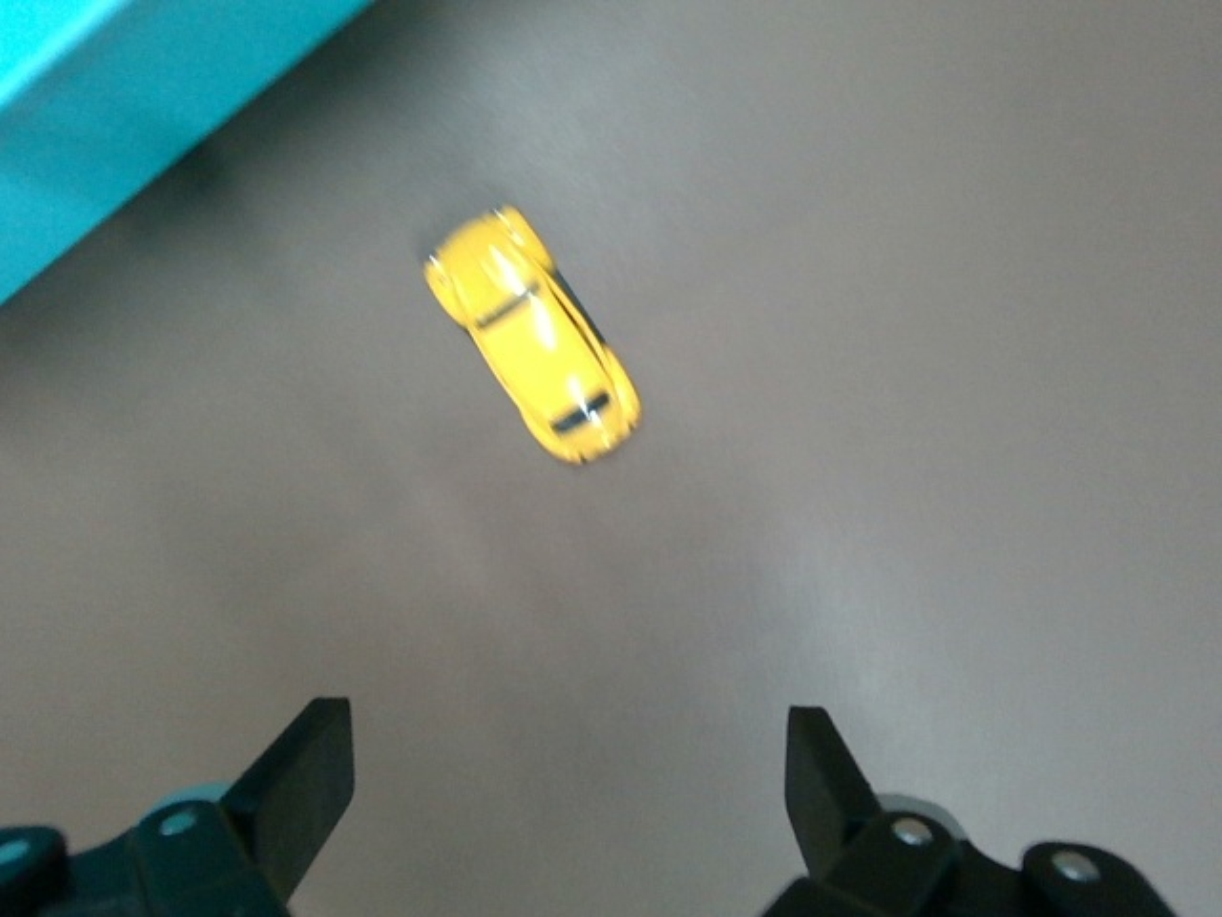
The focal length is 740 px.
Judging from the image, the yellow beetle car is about 10.7 cm long.
